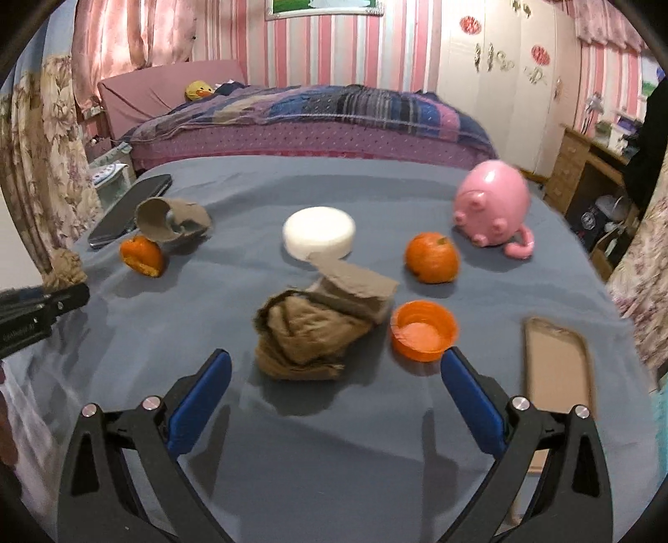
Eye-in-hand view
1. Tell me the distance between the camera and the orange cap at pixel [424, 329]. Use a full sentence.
Looking through the camera, the orange cap at pixel [424, 329] is about 6.1 inches away.
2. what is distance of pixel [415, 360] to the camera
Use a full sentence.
The distance between the lens and pixel [415, 360] is 5.4 inches.
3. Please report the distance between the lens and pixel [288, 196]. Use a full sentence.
Pixel [288, 196] appears at a camera distance of 10.4 inches.
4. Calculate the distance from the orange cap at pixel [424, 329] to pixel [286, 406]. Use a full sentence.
The estimated distance from pixel [286, 406] to the orange cap at pixel [424, 329] is 3.8 inches.
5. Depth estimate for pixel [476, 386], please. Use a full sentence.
Looking through the camera, pixel [476, 386] is about 2.9 inches away.
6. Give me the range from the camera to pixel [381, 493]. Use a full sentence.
Measured from the camera, pixel [381, 493] is 3.4 inches away.
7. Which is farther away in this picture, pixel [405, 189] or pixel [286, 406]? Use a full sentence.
Between pixel [286, 406] and pixel [405, 189], the one that lies farther from the camera is pixel [405, 189].
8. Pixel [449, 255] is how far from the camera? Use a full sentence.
From the lens, pixel [449, 255] is about 7.0 inches away.
